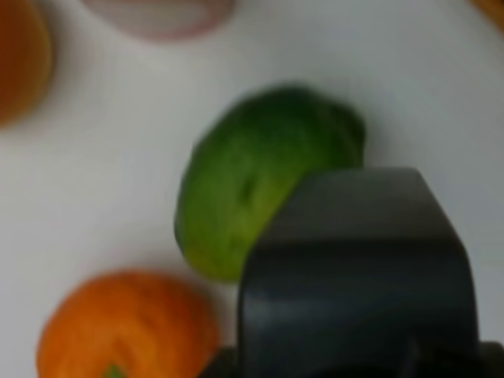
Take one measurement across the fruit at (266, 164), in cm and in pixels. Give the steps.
True span ≈ 8.1 cm
Edges: (180, 244), (335, 102)
Apparent span = √((335 − 180)² + (244 − 102)²) = 210 px
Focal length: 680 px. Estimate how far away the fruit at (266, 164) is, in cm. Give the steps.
Distance from the camera = focal length × true span / apparent span = 680 × 8.1 / 210 = 26.2 cm
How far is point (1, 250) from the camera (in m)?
0.29
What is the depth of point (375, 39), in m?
0.29
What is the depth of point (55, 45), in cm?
28.9
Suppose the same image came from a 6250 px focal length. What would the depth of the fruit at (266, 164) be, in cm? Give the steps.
Distance from the camera = focal length × true span / apparent span = 6250 × 8.1 / 210 = 241.1 cm
